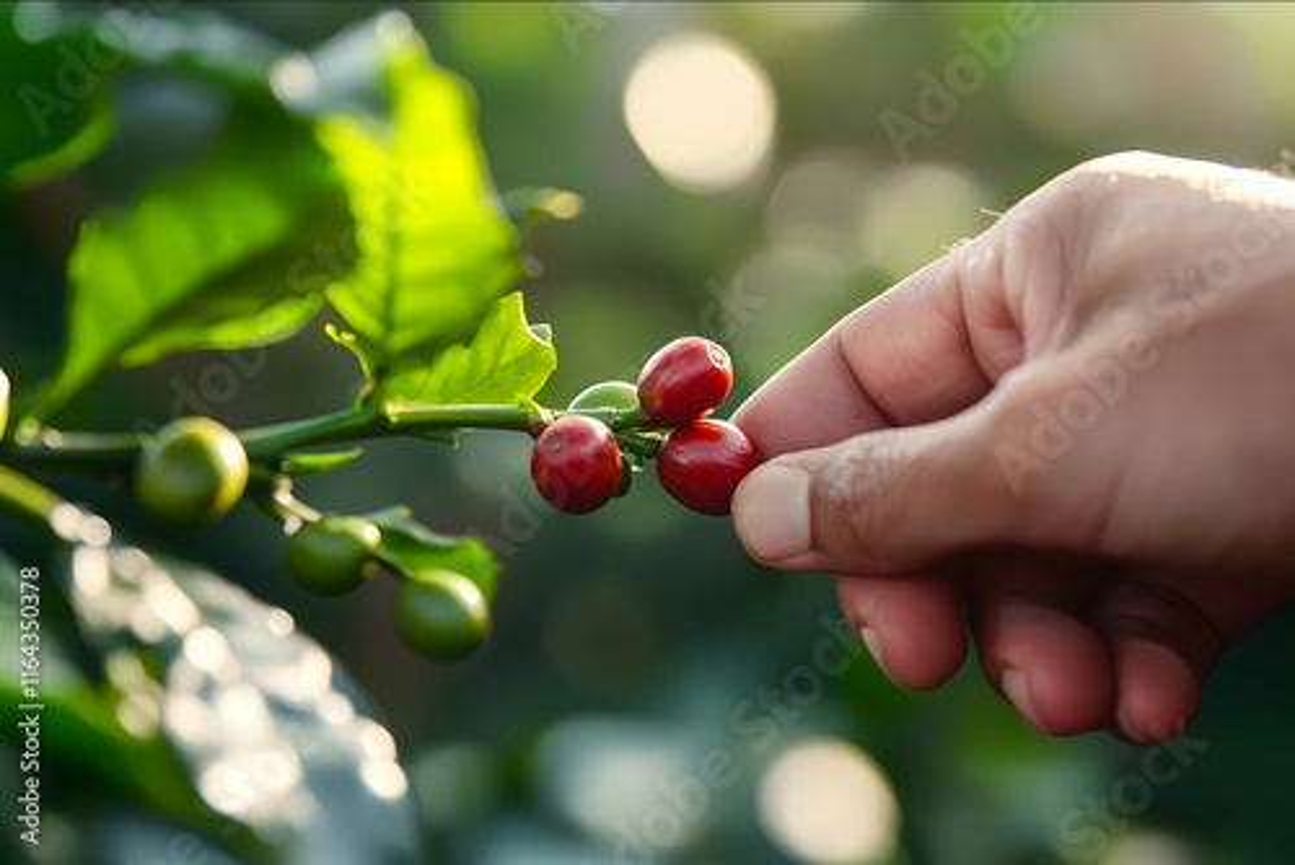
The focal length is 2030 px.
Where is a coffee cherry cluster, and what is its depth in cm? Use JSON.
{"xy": [669, 426], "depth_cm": 35.4}
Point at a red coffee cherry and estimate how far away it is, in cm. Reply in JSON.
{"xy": [685, 381], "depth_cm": 34.6}
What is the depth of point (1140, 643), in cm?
40.1
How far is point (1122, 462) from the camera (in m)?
0.35
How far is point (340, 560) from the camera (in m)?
0.32
